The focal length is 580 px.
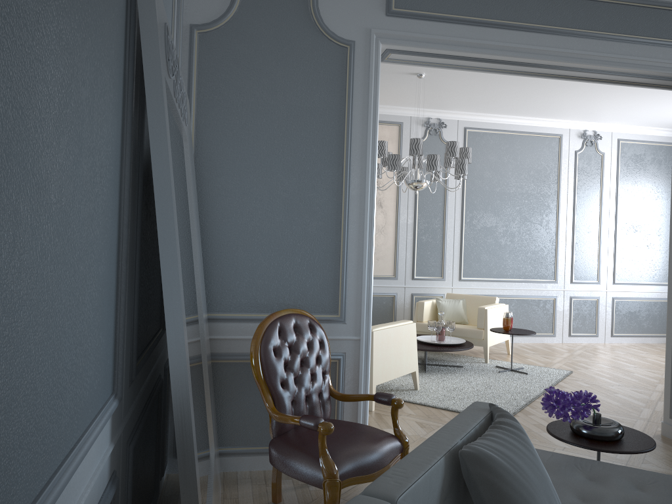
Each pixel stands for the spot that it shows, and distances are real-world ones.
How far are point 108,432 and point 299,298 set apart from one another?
1660 mm

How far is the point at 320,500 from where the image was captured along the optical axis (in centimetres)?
259

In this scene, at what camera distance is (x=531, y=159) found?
712 centimetres

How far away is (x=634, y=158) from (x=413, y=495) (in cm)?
739

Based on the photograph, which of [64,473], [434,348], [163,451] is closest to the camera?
[64,473]

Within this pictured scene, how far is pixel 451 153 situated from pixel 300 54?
7.89ft

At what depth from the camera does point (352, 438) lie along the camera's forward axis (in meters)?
2.45

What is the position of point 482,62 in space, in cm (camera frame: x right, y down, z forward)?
(82, -101, 326)

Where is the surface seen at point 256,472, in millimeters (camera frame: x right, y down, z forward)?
(-394, 1139, 2877)

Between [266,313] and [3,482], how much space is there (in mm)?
2233

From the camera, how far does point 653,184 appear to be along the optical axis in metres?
7.45

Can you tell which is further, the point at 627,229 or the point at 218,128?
the point at 627,229

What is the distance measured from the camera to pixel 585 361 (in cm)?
608

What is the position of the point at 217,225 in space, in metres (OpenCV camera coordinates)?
(-0.58, -0.08, 2.85)

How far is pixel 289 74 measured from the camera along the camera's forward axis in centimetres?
292

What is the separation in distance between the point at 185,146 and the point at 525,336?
572 cm

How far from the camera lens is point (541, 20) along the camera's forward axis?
317 centimetres

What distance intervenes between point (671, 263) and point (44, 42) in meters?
3.86

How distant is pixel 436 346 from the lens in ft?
17.3

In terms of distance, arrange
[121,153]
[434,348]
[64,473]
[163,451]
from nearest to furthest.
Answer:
[64,473] → [121,153] → [163,451] → [434,348]

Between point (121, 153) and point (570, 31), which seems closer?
point (121, 153)

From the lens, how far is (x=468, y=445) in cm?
136

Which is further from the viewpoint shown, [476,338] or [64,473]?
[476,338]
